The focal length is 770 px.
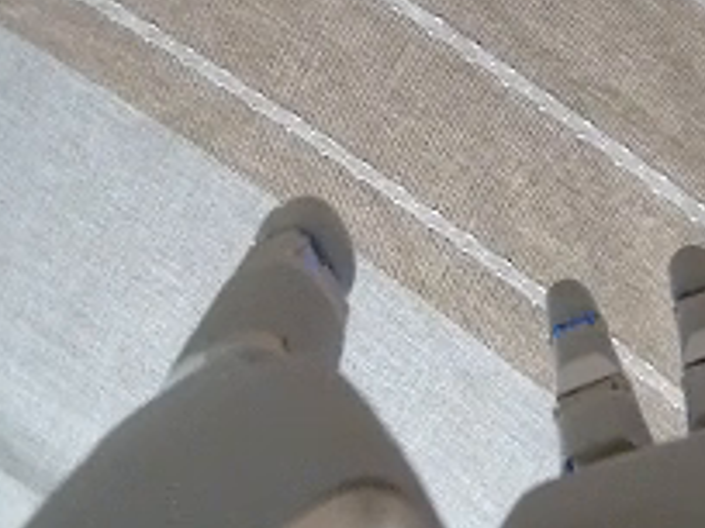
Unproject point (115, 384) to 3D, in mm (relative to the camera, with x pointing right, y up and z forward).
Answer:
(-173, -84, 640)

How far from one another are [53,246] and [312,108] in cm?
23.1

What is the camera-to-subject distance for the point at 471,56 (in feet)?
1.588

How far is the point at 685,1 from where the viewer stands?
0.430 m

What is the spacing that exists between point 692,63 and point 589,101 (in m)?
0.067

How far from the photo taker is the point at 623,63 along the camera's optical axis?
1.480ft

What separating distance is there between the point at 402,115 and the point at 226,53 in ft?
0.420

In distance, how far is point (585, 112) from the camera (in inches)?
18.35

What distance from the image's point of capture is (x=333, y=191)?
53.9 cm

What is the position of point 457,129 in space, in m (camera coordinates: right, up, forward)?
(0.072, 0.082, 0.498)

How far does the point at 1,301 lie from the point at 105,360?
92mm

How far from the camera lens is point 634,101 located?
1.490 feet

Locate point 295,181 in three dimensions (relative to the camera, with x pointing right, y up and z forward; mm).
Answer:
(-34, 54, 547)

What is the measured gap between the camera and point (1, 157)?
623mm

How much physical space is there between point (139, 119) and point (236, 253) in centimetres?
10.9

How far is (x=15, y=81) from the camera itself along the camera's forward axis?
1.978 feet

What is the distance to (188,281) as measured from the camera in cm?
59.6
